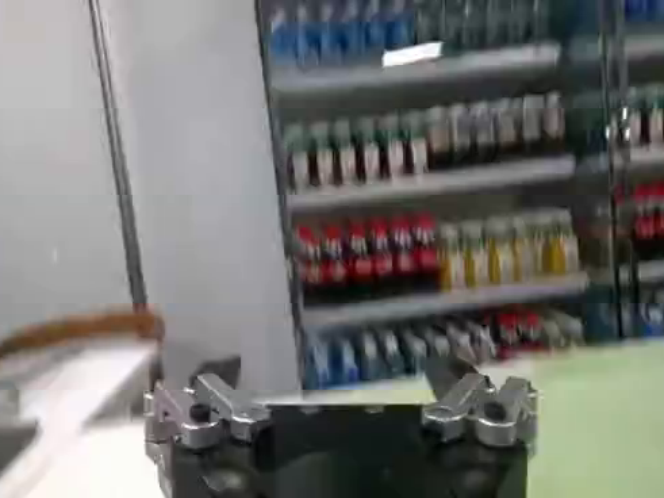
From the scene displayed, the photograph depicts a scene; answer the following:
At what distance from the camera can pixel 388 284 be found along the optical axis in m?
1.389

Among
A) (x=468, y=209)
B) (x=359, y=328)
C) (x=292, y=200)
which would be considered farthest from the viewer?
(x=468, y=209)

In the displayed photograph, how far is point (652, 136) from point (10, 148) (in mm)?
2359

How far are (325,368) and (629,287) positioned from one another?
3.015ft

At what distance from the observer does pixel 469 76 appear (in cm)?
143.2

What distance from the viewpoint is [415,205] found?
170.7 cm

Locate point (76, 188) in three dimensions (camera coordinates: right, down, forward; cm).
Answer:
(-106.3, -25.0, 179.2)

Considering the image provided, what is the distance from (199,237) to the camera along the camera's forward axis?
6.058 feet

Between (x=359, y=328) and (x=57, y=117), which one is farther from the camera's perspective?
(x=57, y=117)

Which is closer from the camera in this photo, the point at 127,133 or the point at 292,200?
the point at 292,200

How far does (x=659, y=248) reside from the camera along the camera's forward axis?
148.4 cm

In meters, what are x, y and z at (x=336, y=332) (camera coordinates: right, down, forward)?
(0.012, 0.290, 1.557)

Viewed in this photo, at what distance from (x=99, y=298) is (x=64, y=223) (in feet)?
1.121

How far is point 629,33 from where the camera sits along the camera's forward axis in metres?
1.451

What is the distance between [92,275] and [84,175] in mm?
418

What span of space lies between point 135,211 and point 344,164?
98.3 centimetres

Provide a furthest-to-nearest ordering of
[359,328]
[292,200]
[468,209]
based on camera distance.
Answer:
[468,209]
[359,328]
[292,200]

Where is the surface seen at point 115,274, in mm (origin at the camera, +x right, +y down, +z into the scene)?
(-910, 105, 1821)

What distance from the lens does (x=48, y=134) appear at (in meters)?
1.773

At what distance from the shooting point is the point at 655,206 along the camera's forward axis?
1.458 meters

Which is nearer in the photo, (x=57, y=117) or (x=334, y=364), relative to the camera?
(x=334, y=364)

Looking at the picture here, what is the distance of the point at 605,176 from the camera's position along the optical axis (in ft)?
4.345

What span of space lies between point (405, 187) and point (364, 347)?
1.660 ft
